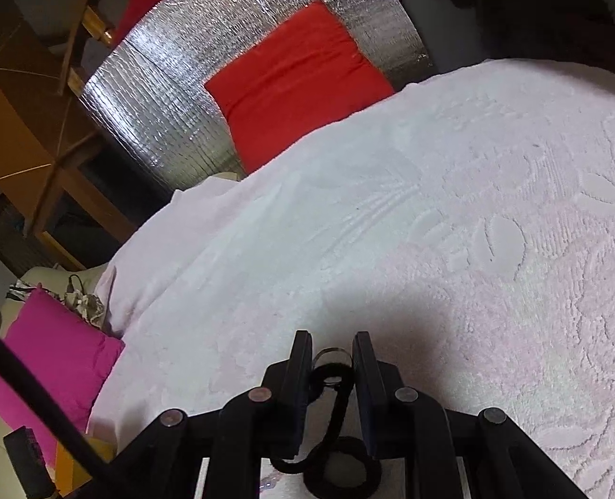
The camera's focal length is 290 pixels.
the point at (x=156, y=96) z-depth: 29.6 in
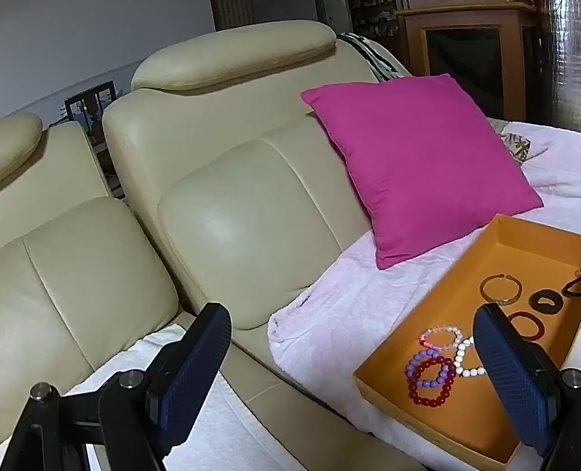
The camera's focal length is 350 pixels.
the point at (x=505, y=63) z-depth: 33.3 in
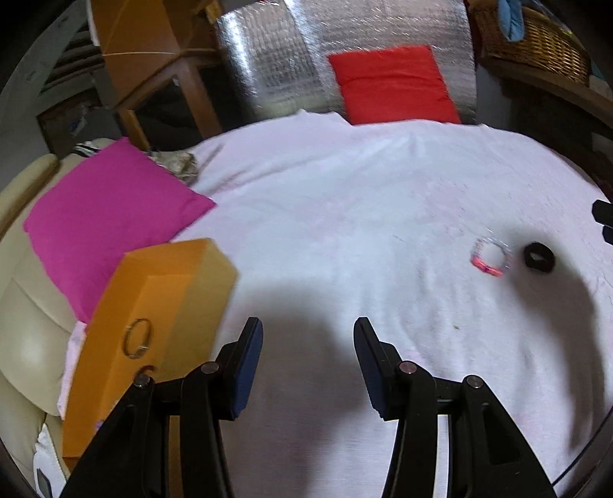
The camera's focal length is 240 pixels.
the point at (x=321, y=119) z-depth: 20.7 in
